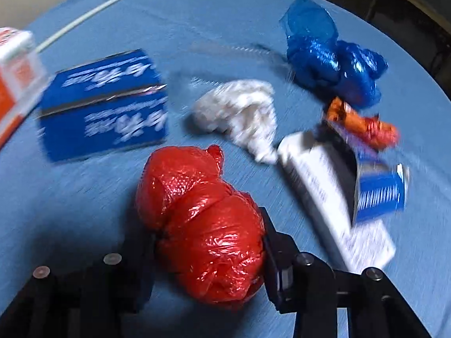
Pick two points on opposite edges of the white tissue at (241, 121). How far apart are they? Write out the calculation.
True size ~ 6.0 cm
Opposite edges: (195, 122), (276, 121)
Apparent size = sqrt((276 - 195)**2 + (122 - 121)**2) = 81 px
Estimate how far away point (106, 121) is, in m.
0.149
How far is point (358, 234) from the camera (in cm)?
12.8
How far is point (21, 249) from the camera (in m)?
0.117
